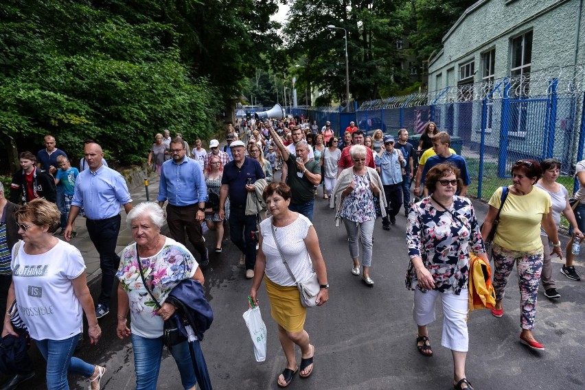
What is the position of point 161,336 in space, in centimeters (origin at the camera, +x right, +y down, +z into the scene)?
(-91, 98, 274)

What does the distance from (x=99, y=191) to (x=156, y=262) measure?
234 cm

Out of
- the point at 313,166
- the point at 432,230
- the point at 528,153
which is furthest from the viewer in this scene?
the point at 528,153

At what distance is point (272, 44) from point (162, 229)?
20.8m

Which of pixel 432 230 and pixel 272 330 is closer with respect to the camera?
pixel 432 230

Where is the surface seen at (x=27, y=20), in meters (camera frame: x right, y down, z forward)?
(-5.71, -3.77, 8.49)

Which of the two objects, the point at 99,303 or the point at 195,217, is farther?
the point at 195,217

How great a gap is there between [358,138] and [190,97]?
9200 millimetres

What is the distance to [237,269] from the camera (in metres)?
6.05

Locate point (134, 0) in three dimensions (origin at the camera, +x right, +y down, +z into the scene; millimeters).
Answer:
(-5527, -6810, 13781)

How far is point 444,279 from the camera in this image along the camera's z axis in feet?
10.4

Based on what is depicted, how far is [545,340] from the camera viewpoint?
12.3 ft

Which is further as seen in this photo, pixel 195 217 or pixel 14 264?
pixel 195 217

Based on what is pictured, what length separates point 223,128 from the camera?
1235 inches

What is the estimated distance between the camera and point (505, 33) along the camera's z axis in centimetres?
1424

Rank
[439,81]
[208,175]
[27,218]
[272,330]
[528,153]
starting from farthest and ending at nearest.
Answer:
[439,81] > [528,153] > [208,175] > [272,330] > [27,218]

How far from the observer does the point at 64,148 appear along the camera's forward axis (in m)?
10.2

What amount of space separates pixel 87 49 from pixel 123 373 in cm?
962

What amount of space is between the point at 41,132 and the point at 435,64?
76.3 ft

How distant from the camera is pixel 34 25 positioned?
8500 mm

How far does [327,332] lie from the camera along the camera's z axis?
4.06 meters

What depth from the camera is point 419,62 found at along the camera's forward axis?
43312mm

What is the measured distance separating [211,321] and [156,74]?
10.9 meters
